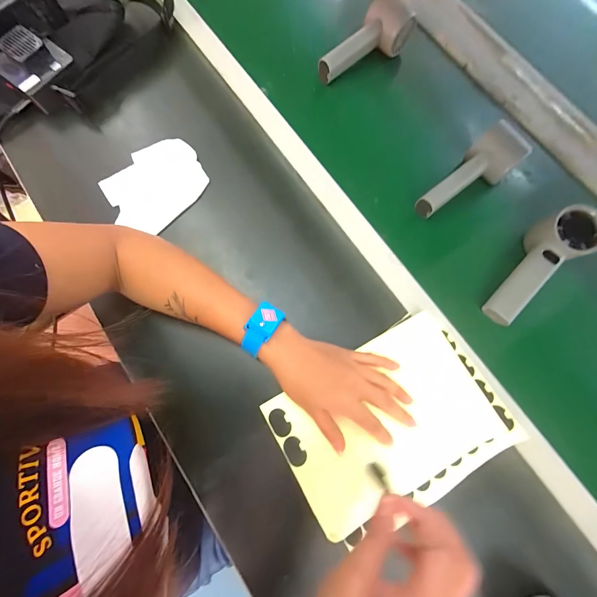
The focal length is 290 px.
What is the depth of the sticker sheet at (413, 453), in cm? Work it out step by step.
Opposite edges: (298, 485), (482, 376)
Actual span ~ 22.9 cm
Span in the image = sqrt((482 - 298)**2 + (485 - 376)**2) = 214 px
Depth = focal length * actual span / span in the image = 290 * 22.9 / 214 = 31.0 cm
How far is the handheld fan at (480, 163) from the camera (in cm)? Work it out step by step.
Opposite edges: (423, 218), (518, 132)
Actual span ~ 16.2 cm
Span in the image = sqrt((518 - 423)**2 + (218 - 132)**2) = 128 px
Depth = focal length * actual span / span in the image = 290 * 16.2 / 128 = 36.7 cm
